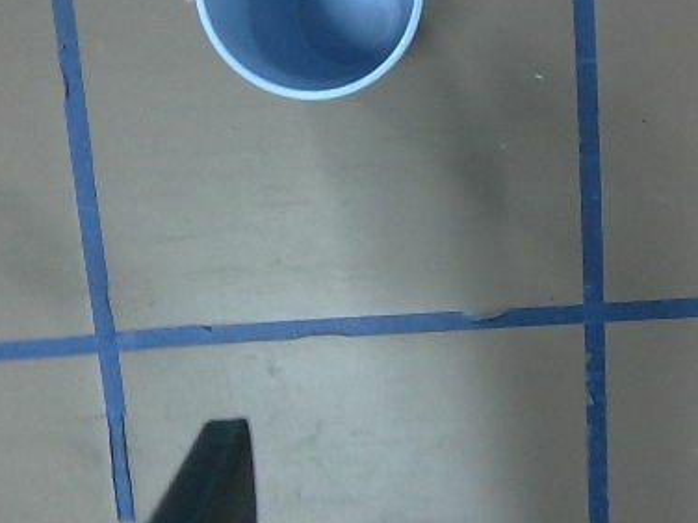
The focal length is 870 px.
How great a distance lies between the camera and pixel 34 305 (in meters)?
0.445

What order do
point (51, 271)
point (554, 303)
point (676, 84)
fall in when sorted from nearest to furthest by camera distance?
point (676, 84) → point (554, 303) → point (51, 271)

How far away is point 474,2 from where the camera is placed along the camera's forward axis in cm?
39.0

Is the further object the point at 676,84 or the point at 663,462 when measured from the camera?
the point at 663,462

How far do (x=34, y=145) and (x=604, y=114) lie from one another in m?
0.270

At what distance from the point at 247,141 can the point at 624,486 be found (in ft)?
0.823

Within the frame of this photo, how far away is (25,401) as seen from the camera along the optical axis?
1.496ft

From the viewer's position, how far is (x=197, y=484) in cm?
12.4

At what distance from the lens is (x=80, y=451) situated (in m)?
0.458

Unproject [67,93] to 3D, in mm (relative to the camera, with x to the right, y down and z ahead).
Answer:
(-132, -80, 424)

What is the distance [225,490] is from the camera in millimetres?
131

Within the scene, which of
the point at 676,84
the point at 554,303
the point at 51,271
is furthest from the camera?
the point at 51,271

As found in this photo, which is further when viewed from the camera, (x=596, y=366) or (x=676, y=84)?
(x=596, y=366)

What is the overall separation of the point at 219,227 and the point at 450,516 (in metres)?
0.184

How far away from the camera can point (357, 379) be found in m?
0.433

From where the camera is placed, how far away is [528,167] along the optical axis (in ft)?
1.318

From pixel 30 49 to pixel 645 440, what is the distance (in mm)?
349

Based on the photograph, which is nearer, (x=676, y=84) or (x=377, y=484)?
(x=676, y=84)

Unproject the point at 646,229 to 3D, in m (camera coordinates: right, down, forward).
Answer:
(0.141, -0.015, 0.400)

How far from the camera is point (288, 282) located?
1.403 feet

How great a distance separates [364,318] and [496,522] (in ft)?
0.407

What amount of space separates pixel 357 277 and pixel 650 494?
0.598 feet

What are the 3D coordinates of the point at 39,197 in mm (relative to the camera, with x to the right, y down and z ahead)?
(-147, -31, 435)
